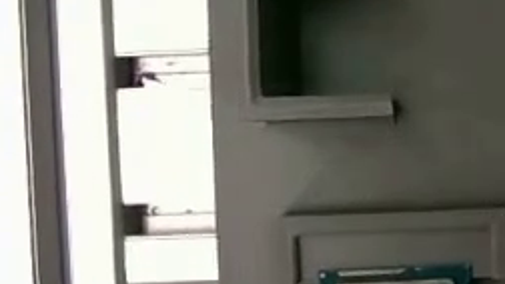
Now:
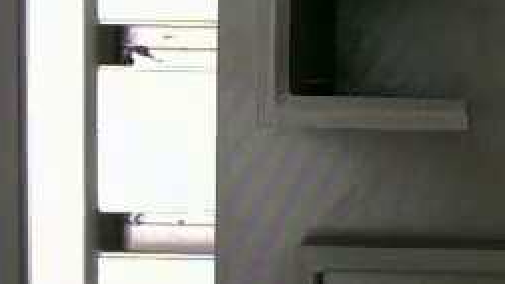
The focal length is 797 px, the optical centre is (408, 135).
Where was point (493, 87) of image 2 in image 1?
[426, 86]
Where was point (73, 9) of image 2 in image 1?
[94, 47]
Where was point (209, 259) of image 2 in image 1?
[211, 237]
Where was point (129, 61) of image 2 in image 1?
[140, 84]
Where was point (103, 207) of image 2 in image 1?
[126, 200]
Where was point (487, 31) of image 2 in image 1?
[418, 43]
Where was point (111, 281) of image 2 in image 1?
[135, 259]
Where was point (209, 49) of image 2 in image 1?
[202, 71]
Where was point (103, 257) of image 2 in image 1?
[128, 240]
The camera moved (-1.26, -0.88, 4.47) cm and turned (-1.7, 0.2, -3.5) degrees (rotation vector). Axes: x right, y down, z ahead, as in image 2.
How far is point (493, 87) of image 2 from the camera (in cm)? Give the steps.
Match in image 1: (426, 86)
Lens distortion: small
Without the rotation = (426, 86) rotated by (1.7, -0.2, 3.5) degrees = (427, 63)
Disparity in x = 427 - 493 = -66 px
Pixels from centre = 427 - 408 = 19 px
Depth = (focal length * move right - pixels from centre * move ahead) / disparity = (797 * (-1.26) - 19 * 4.47) / (-66) = (-1004.22 - 84.93) / (-66) = -1089.15 / (-66) = 16.5 cm
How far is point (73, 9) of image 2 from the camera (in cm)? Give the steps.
Match in image 1: (94, 47)
Lens distortion: small
Without the rotation = (94, 47) rotated by (1.7, -0.2, 3.5) degrees = (96, 4)
Disparity in x = 96 - 73 = 23 px
Pixels from centre = 96 - 408 = -312 px
Depth = (focal length * move right - pixels from centre * move ahead) / disparity = (797 * (-1.26) - (-312) * 4.47) / 23 = (-1004.22 - (-1394.64)) / 23 = 390.42 / 23 = 17.0 cm
